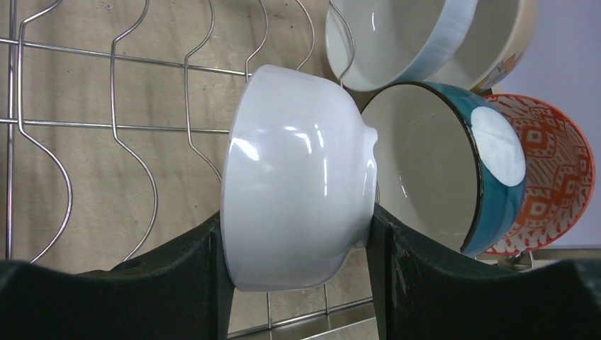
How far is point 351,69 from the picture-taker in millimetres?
249

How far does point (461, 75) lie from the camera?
9.75 inches

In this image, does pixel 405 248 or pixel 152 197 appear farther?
pixel 152 197

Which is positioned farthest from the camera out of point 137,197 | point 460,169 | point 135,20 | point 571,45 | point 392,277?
point 571,45

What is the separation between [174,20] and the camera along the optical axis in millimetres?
235

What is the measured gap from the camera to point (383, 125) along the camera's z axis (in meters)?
0.21

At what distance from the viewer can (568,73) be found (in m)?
0.40

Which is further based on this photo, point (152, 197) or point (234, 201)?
point (152, 197)

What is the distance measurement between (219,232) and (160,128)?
0.14 meters

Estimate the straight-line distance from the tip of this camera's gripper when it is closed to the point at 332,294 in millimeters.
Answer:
132

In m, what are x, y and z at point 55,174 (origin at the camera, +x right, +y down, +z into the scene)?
(-0.151, 0.000, 0.183)

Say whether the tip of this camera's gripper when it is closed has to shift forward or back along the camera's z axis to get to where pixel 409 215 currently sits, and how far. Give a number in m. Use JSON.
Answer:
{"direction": "forward", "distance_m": 0.050}

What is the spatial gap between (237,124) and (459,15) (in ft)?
0.49

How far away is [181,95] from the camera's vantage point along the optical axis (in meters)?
0.23

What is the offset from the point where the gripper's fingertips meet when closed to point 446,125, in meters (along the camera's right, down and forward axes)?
(0.074, -0.041, 0.008)

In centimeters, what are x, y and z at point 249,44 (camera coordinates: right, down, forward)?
(-4.9, -11.2, 26.2)

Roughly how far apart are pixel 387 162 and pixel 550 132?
13.1 cm

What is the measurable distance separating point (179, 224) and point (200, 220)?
0.046 ft

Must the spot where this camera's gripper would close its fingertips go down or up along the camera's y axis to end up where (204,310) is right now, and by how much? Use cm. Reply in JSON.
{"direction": "down", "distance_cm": 2.6}

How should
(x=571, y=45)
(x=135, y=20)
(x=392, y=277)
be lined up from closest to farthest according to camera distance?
(x=392, y=277), (x=135, y=20), (x=571, y=45)

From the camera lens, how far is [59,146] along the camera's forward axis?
0.19 meters

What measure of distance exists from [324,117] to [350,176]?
0.075 feet

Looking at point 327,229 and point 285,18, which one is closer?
point 327,229

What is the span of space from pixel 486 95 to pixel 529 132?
4.9 centimetres

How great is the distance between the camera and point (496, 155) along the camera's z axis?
0.15 meters

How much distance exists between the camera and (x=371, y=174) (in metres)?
0.12

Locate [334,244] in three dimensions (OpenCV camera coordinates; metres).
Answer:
(0.010, 0.024, 0.108)
